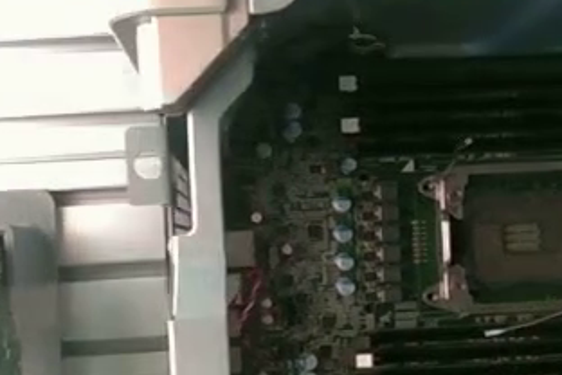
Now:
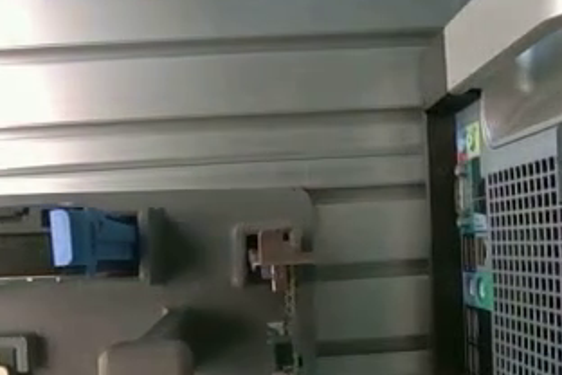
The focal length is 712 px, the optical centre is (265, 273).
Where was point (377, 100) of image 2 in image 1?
[122, 102]
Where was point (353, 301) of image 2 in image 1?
[101, 302]
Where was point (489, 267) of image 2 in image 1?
hidden
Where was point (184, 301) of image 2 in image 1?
out of view
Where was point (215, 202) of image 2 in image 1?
out of view
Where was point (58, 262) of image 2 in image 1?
out of view
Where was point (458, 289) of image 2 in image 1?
hidden
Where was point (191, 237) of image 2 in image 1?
out of view
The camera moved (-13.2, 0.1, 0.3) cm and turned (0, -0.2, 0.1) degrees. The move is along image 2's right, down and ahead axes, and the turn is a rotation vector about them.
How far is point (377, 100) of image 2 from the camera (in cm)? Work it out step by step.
Same point in image 1: (122, 102)
Lens distortion: small
Corrected for the turn = (122, 102) rotated by (0, 0.2, -0.1) degrees = (124, 102)
Disparity in x = 124 - 377 = -253 px
Pixels from centre = 124 - 265 = -141 px
Depth = (focal length · move right - pixels from centre · move ahead) / disparity = (712 · (-13.2) - (-141) · 0.3) / (-253) = (-9398.4 - (-42.3)) / (-253) = -9356.1 / (-253) = 37.0 cm
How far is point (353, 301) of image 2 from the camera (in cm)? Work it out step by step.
Same point in image 1: (101, 302)
Lens distortion: small
Corrected for the turn = (101, 302) rotated by (0, 0.2, -0.1) degrees = (104, 302)
Disparity in x = 104 - 353 = -249 px
Pixels from centre = 104 - 265 = -161 px
Depth = (focal length · move right - pixels from centre · move ahead) / disparity = (712 · (-13.2) - (-161) · 0.3) / (-249) = (-9398.4 - (-48.3)) / (-249) = -9350.1 / (-249) = 37.6 cm
